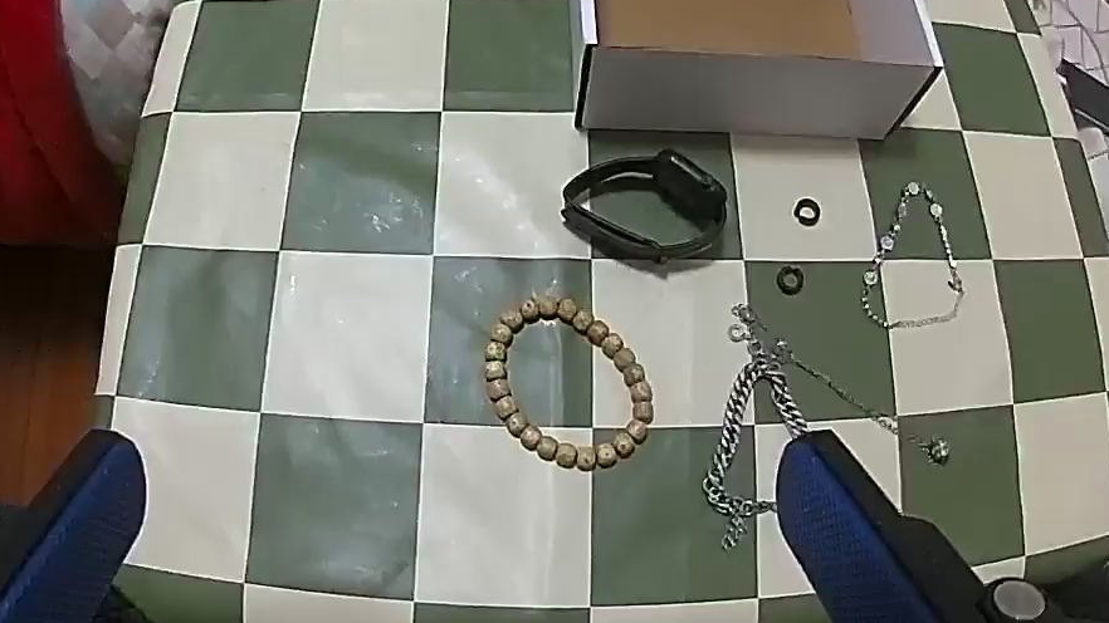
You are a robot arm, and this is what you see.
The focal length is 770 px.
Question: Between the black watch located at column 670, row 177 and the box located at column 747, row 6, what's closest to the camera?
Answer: The black watch is closest.

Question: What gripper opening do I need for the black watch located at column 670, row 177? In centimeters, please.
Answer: Somewhere near 7.8 cm.

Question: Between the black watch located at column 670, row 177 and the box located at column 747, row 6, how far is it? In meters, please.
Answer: Just about 0.142 m.

